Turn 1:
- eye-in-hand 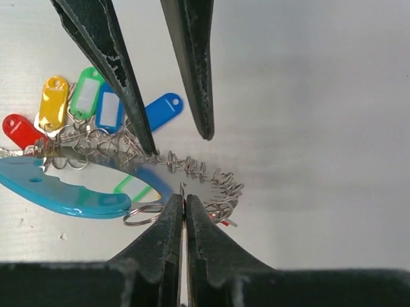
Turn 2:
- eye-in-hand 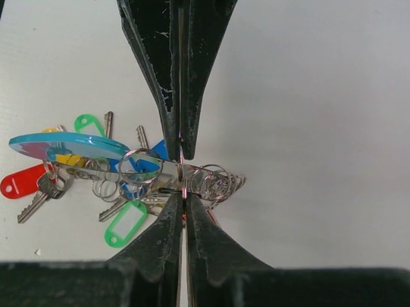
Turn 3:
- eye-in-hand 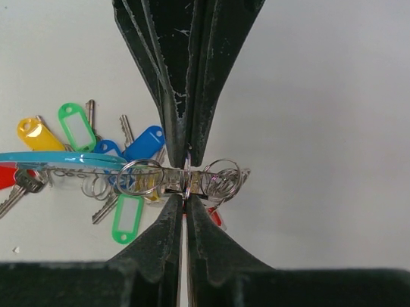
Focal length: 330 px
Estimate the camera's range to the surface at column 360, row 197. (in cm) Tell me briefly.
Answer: Looks like 39.9 centimeters.
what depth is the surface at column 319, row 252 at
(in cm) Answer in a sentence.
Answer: I'd estimate 36.4 centimeters.
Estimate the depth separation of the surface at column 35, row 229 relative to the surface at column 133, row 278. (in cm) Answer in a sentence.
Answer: The surface at column 35, row 229 is 23.3 centimeters farther back.
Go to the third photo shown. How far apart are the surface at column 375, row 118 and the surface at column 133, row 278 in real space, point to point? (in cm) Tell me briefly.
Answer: About 46.1 centimeters apart.
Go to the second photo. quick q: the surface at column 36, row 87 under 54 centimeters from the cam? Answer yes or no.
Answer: yes
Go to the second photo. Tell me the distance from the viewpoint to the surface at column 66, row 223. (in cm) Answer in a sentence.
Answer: I'd estimate 28.4 centimeters.
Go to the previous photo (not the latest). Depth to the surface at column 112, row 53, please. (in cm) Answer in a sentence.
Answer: I'd say 33.4 centimeters.
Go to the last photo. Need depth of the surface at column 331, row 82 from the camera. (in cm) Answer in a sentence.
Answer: That's 41.2 centimeters.
